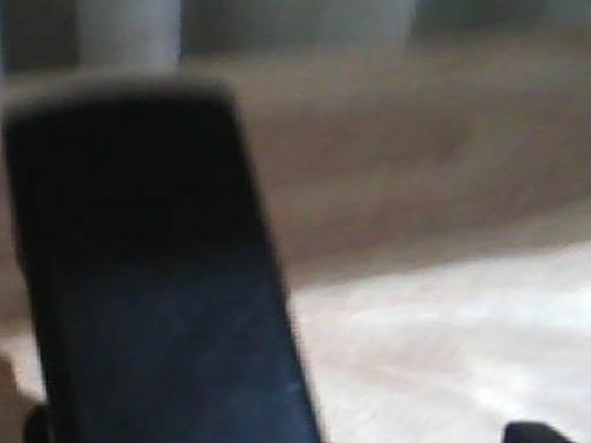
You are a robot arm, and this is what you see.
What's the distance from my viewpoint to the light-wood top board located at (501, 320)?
Approximately 23.8 centimetres.
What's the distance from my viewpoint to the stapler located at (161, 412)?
Approximately 12.8 centimetres.
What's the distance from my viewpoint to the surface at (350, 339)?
Approximately 22.7 centimetres.
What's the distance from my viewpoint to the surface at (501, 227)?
Approximately 26.1 centimetres.
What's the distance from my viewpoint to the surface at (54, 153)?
Approximately 13.9 centimetres.
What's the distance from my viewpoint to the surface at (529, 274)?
Approximately 25.0 centimetres.
